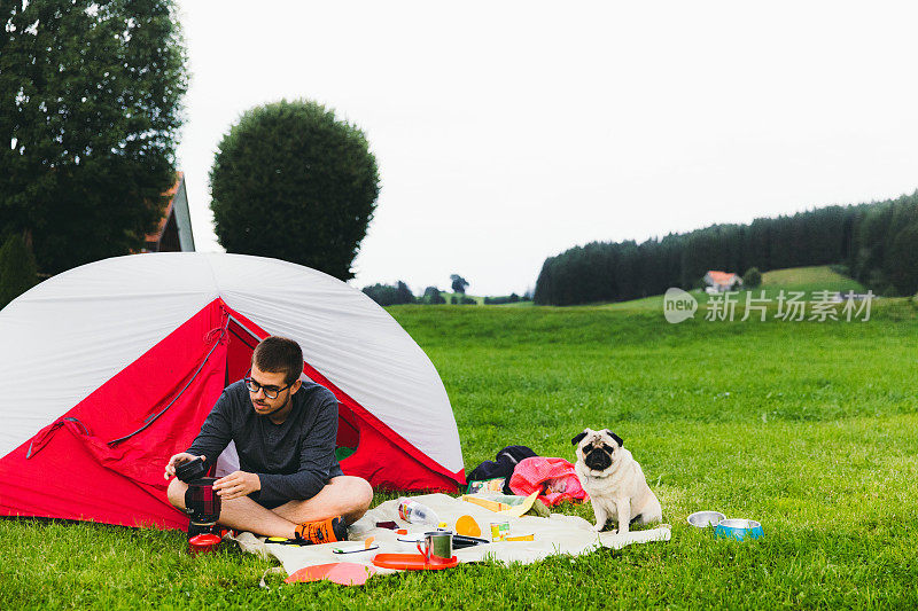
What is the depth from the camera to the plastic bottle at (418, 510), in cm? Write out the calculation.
Edge pixels: (398, 505), (439, 524)
True size parallel to the image plane ≈ 27.0 cm
Size in pixels = √((439 - 398)² + (524 - 505)²) = 45 px
Focal length ≈ 730 px
Distance = focal length × true size / size in pixels = 730 × 27.0 / 45 = 438.0 cm
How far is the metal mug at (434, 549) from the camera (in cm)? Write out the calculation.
Edge pixels: (436, 530), (436, 564)
True size parallel to the image plane ≈ 16.5 cm
Size in pixels = 564 - 530 = 34 px
Distance = focal length × true size / size in pixels = 730 × 16.5 / 34 = 354.3 cm
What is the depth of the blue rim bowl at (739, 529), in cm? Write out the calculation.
Edge pixels: (714, 528), (763, 531)
True size parallel to the image plane ≈ 26.9 cm
Size in pixels = √((763 - 714)² + (531 - 528)²) = 49 px
Distance = focal length × true size / size in pixels = 730 × 26.9 / 49 = 400.8 cm
